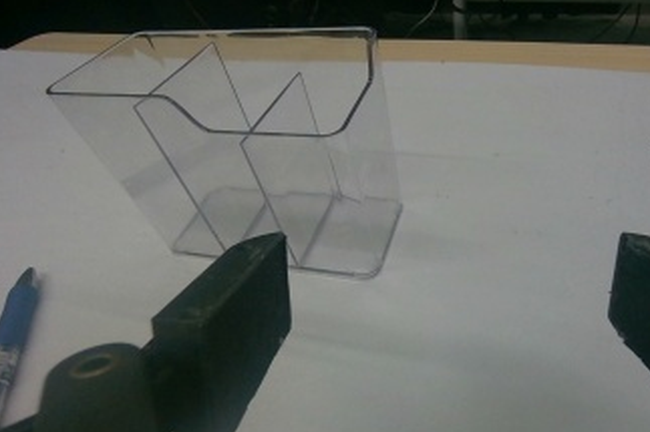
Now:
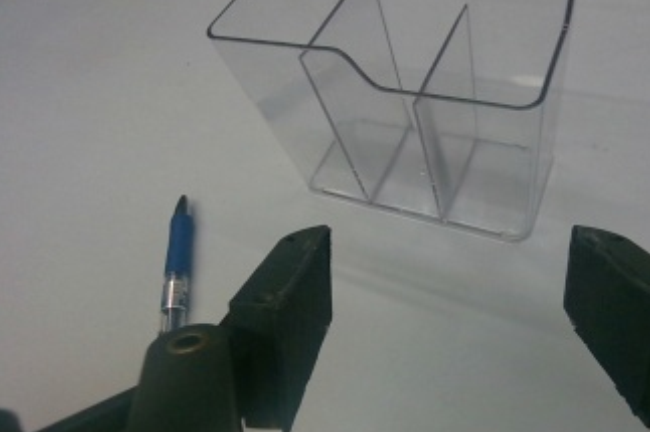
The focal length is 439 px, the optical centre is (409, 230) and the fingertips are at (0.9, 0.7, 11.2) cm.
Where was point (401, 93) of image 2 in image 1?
[227, 133]
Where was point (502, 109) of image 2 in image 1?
[314, 139]
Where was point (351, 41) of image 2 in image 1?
[196, 103]
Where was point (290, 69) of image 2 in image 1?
[131, 123]
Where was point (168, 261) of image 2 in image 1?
out of view
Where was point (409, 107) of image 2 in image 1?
[238, 147]
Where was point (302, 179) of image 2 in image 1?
[165, 244]
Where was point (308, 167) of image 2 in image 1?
[172, 233]
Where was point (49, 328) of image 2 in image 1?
out of view
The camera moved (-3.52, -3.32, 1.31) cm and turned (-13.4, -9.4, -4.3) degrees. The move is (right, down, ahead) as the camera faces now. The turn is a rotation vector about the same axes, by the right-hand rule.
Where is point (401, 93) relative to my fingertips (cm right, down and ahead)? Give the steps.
Same point in image 1: (227, 133)
Lens distortion: small
Corrected for the turn = (227, 133) rotated by (13.4, 9.4, 4.3) degrees = (307, 14)
Disparity in x = 307 - 401 = -94 px
Pixels from centre = 307 - 409 = -102 px
Depth = (focal length · move right - pixels from centre · move ahead) / disparity = (439 · (-3.52) - (-102) · 1.31) / (-94) = (-1545.28 - (-133.62)) / (-94) = -1411.66 / (-94) = 15.0 cm
Right of the camera = (x - centre x) · depth / focal length = (401 - 409) · 15.0 / 439 = -0.3 cm
Down from the camera = (y - centre y) · depth / focal length = (93 - 230) · 15.0 / 439 = -4.7 cm
From the fingertips = (right, down, depth) - fingertips = (-0.3, -4.7, 15.0) - (0.9, 0.7, 11.2) = (-1.2, -5.4, 3.8) cm
Between the fingers? no
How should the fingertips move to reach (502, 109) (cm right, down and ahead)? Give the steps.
Same point in image 1: (314, 139)
Lens distortion: small
Corrected for the turn = (314, 139) rotated by (13.4, 9.4, 4.3) degrees = (395, 23)
Disparity in x = 395 - 502 = -107 px
Pixels from centre = 395 - 409 = -14 px
Depth = (focal length · move right - pixels from centre · move ahead) / disparity = (439 · (-3.52) - (-14) · 1.31) / (-107) = (-1545.28 - (-18.34)) / (-107) = -1526.94 / (-107) = 14.3 cm
Right of the camera = (x - centre x) · depth / focal length = (502 - 409) · 14.3 / 439 = 3.0 cm
Down from the camera = (y - centre y) · depth / focal length = (109 - 230) · 14.3 / 439 = -3.9 cm
From the fingertips = (right, down, depth) - fingertips = (3.0, -3.9, 14.3) - (0.9, 0.7, 11.2) = (2.1, -4.6, 3.1) cm
Between the fingers? no
